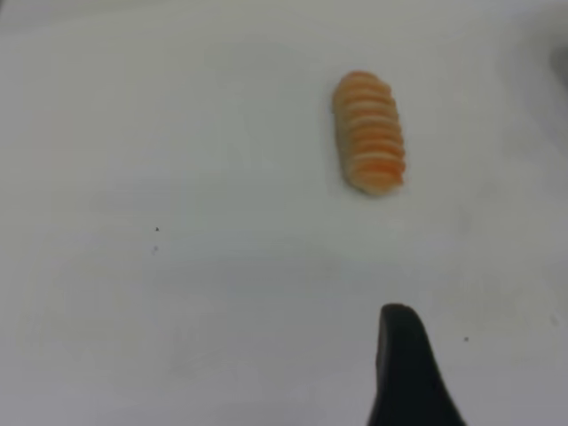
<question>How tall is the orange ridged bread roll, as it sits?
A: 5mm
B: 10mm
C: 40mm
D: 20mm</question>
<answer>C</answer>
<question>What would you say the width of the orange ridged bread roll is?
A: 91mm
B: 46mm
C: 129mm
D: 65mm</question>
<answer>D</answer>
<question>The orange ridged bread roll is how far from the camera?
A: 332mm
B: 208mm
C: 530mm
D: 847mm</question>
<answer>C</answer>
